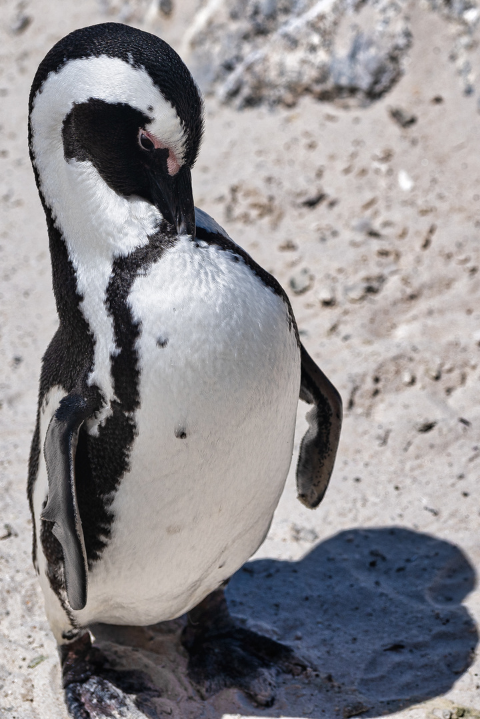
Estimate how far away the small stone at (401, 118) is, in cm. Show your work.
Edges: (388, 109), (415, 123)
True size ≈ 17.0 cm
Apparent size = √((415 - 388)² + (123 - 109)²) = 30 px
Focal length ≈ 830 px
Depth = focal length · true size / apparent size = 830 · 17.0 / 30 = 470.3 cm
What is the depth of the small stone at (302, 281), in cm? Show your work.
Edges: (290, 288), (311, 274)
True size ≈ 12.7 cm
Apparent size = √((311 - 290)² + (288 - 274)²) = 25 px
Depth = focal length · true size / apparent size = 830 · 12.7 / 25 = 421.6 cm
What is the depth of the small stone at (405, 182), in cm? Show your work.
Edges: (398, 172), (411, 189)
True size ≈ 11.7 cm
Apparent size = √((411 - 398)² + (189 - 172)²) = 21 px
Depth = focal length · true size / apparent size = 830 · 11.7 / 21 = 462.4 cm
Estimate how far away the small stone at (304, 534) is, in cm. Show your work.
Edges: (290, 529), (318, 537)
True size ≈ 10.7 cm
Apparent size = √((318 - 290)² + (537 - 529)²) = 29 px
Depth = focal length · true size / apparent size = 830 · 10.7 / 29 = 306.2 cm
